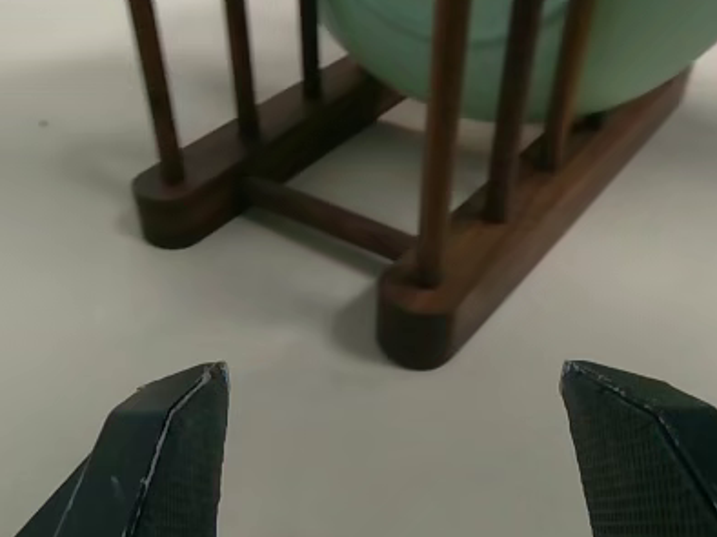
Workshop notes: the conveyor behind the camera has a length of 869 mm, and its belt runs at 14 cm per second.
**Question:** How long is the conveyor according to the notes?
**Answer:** 869 mm

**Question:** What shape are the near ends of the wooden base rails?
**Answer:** The near ends of the base rails are rounded.

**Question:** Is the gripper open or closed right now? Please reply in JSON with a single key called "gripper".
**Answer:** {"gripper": "open"}

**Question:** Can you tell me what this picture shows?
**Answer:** A dark brown wooden rack with upright pegs stands on a pale surface with a rounded light green object resting in it, and two dark gripper fingers reach in from the bottom corners.

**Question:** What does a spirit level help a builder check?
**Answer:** It helps check whether a surface is perfectly horizontal or vertical.

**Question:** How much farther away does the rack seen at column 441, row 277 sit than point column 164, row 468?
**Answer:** about 112 mm

